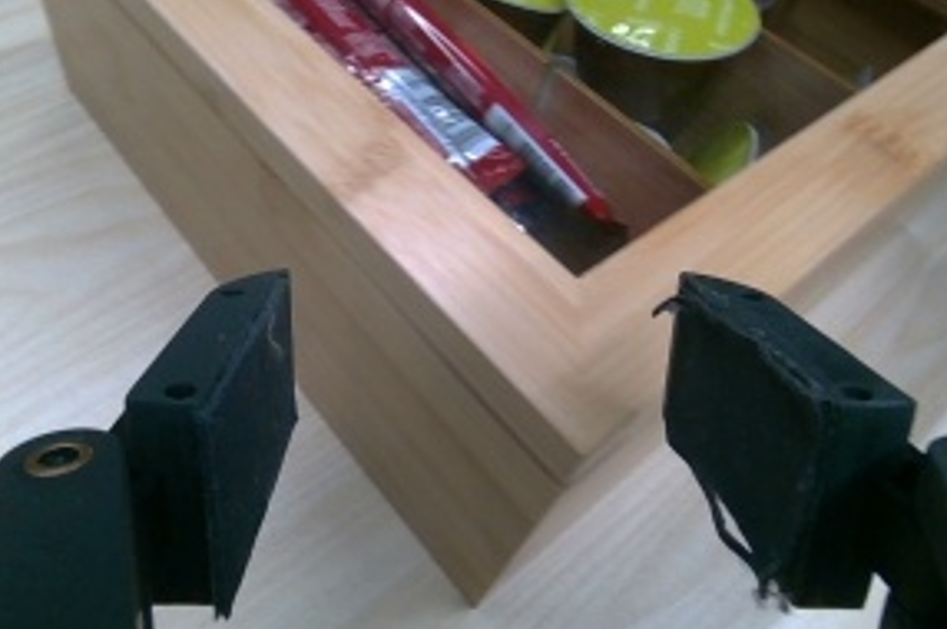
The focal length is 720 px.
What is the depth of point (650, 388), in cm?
10.8
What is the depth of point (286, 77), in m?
0.149
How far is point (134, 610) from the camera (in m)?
0.051
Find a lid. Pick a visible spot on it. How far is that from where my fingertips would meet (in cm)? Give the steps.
Where the fingertips would meet: at (485, 339), depth ~ 11.4 cm
Lid: at (653, 1), depth ~ 19.6 cm
Forward = object depth - fingertip depth = 19.6 - 11.4 = 8.2 cm
Right of the fingertips ~ 5.3 cm
Down from the fingertips ~ -8.7 cm
Distance = sqrt(forward**2 + right**2 + down**2) = sqrt(8.2**2 + 5.3**2 + (-8.7)**2) = 13.1 cm
